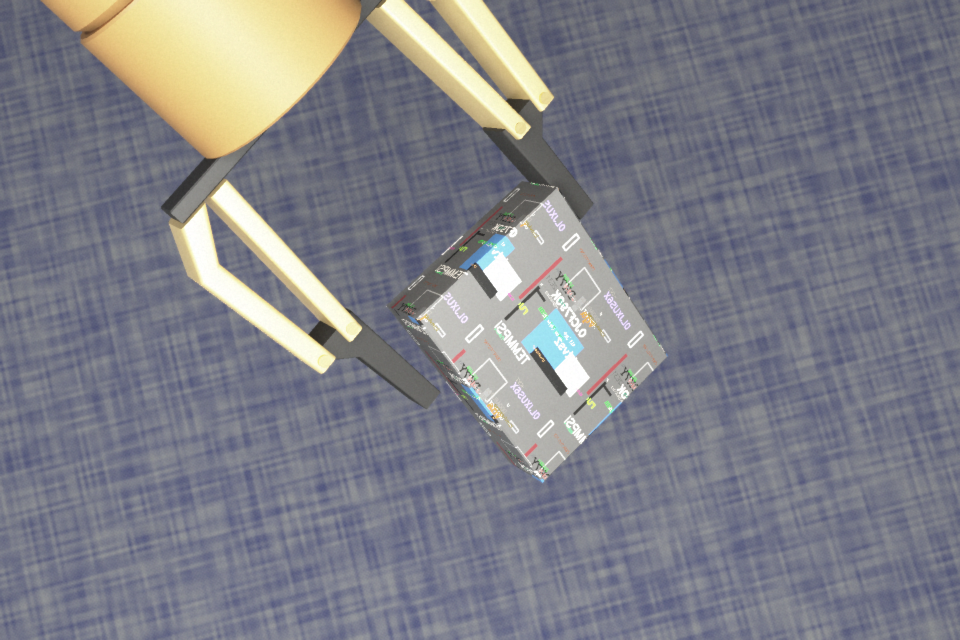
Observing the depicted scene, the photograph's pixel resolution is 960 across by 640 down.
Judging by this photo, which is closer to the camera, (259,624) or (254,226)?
(254,226)

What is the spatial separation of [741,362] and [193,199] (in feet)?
1.539

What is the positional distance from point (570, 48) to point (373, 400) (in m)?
0.273

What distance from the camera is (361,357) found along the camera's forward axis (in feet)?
1.359

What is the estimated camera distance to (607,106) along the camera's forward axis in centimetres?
78.1

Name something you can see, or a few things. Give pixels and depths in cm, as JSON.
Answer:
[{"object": "box", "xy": [530, 328], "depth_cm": 43.8}]

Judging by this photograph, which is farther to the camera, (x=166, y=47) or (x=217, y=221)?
(x=217, y=221)

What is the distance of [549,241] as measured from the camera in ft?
1.426

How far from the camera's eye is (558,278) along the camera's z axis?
440 millimetres

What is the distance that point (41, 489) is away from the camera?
2.446 feet

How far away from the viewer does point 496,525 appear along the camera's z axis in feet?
2.437

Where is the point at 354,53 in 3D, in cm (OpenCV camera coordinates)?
(-8.5, -18.1, 78.5)

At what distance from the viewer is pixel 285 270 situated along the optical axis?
391 millimetres

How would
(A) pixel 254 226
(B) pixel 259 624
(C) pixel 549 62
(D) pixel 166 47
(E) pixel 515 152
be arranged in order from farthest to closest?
1. (C) pixel 549 62
2. (B) pixel 259 624
3. (E) pixel 515 152
4. (A) pixel 254 226
5. (D) pixel 166 47

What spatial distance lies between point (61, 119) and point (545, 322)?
0.477 m

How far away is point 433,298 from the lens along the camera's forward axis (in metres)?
0.420

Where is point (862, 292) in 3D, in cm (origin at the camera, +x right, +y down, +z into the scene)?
(25.3, -1.8, 76.4)

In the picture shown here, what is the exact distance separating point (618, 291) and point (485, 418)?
0.072 m
